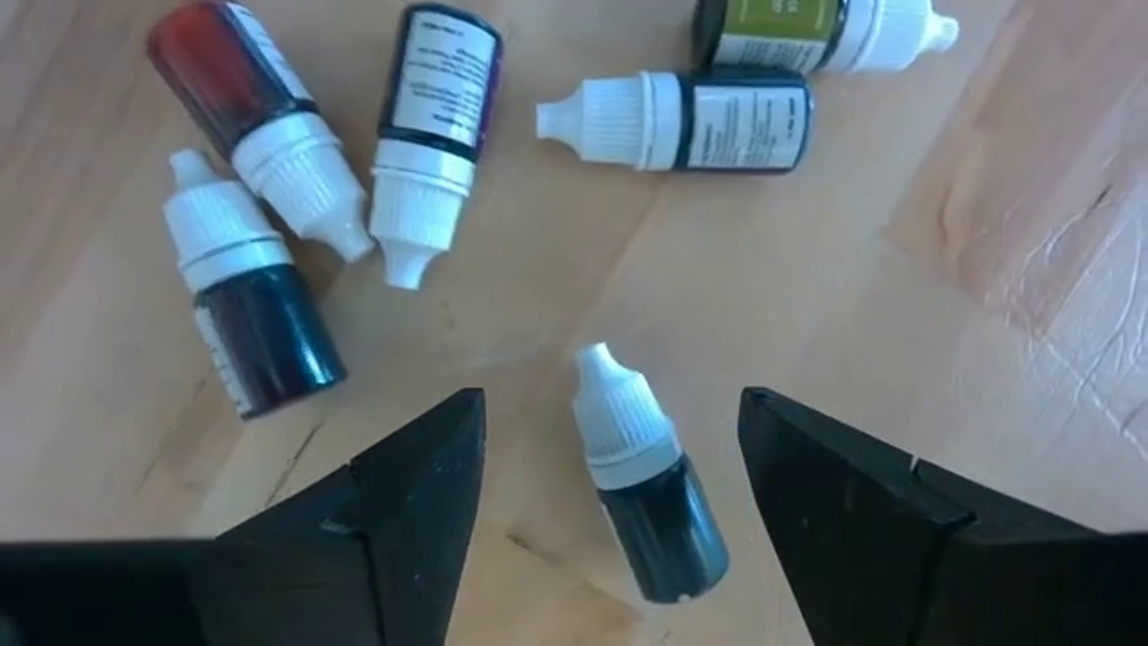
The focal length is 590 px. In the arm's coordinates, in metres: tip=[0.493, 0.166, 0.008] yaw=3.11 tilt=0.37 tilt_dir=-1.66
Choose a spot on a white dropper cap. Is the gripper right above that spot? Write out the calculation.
White dropper cap: pixel (228, 243)
Going straight down, the gripper lands at: (629, 419)
Error right in the image ≈ -0.070 m
Error up in the image ≈ 0.032 m
Image right, in the arm's axes = (cos(yaw), sin(yaw)) = (cos(3.11), sin(3.11)) = (-1.000, 0.032)
Image up, in the arm's axes = (-sin(yaw), cos(yaw)) = (-0.032, -1.000)
Move = error right × image right + error up × image up = -0.070 × (-1.000, 0.032) + 0.032 × (-0.032, -1.000) = (0.069, -0.034) m
Goal = tip + move = (0.493, 0.166) + (0.069, -0.034) = (0.562, 0.132) m
Length of the move = √(0.069² + (-0.034)²) = 0.077 m
Lined up (within 0.02 m)? 0.077 ≥ 0.02, so no
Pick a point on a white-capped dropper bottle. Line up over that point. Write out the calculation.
White-capped dropper bottle: pixel (648, 483)
Going straight down, the gripper lands at: (629, 419)
Error right in the image ≈ 0.002 m
Error up in the image ≈ -0.011 m
Image right, in the arm's axes = (cos(yaw), sin(yaw)) = (cos(3.11), sin(3.11)) = (-1.000, 0.032)
Image up, in the arm's axes = (-sin(yaw), cos(yaw)) = (-0.032, -1.000)
Move = error right × image right + error up × image up = 0.002 × (-1.000, 0.032) + (-0.011) × (-0.032, -1.000) = (-0.002, 0.011) m
Goal = tip + move = (0.493, 0.166) + (-0.002, 0.011) = (0.491, 0.177) m
Length of the move = √((-0.002)² + 0.011²) = 0.011 m
Already lined up (within 0.02 m)? 0.011 < 0.02, so yes
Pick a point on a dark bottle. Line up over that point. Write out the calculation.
Dark bottle: pixel (277, 359)
Going straight down, the gripper lands at: (629, 419)
Error right in the image ≈ -0.062 m
Error up in the image ≈ 0.012 m
Image right, in the arm's axes = (cos(yaw), sin(yaw)) = (cos(3.11), sin(3.11)) = (-1.000, 0.032)
Image up, in the arm's axes = (-sin(yaw), cos(yaw)) = (-0.032, -1.000)
Move = error right × image right + error up × image up = -0.062 × (-1.000, 0.032) + 0.012 × (-0.032, -1.000) = (0.062, -0.014) m
Goal = tip + move = (0.493, 0.166) + (0.062, -0.014) = (0.555, 0.152) m
Length of the move = √(0.062² + (-0.014)²) = 0.064 m
Already lined up (within 0.02 m)? 0.064 ≥ 0.02, so no
